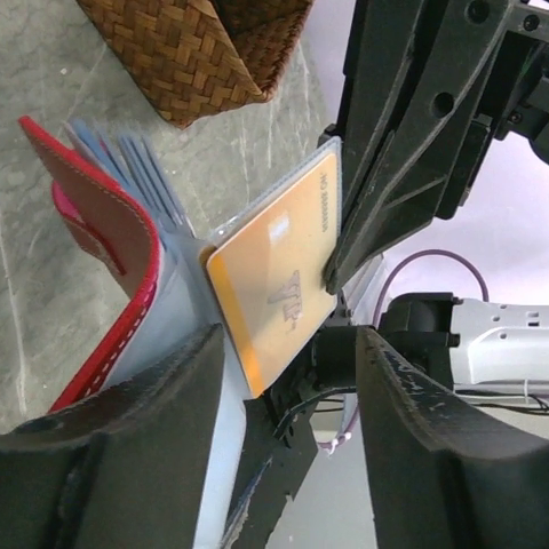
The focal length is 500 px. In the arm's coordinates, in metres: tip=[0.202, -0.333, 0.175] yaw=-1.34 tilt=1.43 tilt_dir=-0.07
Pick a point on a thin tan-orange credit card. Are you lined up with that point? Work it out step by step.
Thin tan-orange credit card: pixel (264, 268)
Spot straight below the gripper: (248, 339)
Error right in the picture ≈ -0.012 m (as if seen from straight overhead; perspective puts the point's pixel right of the landing spot)
Error up in the picture ≈ 0.018 m
Picture right, in the arm's axes = (cos(yaw), sin(yaw)) = (cos(-1.34), sin(-1.34)) = (0.229, -0.973)
Picture up, in the arm's axes = (-sin(yaw), cos(yaw)) = (0.973, 0.229)
Move = error right × picture right + error up × picture up = -0.012 × (0.229, -0.973) + 0.018 × (0.973, 0.229) = (0.015, 0.016) m
Goal = tip + move = (0.202, -0.333) + (0.015, 0.016) = (0.217, -0.317) m
Length of the move = √(0.015² + 0.016²) = 0.022 m
Lined up (within 0.02 m)? 0.022 ≥ 0.02, so no
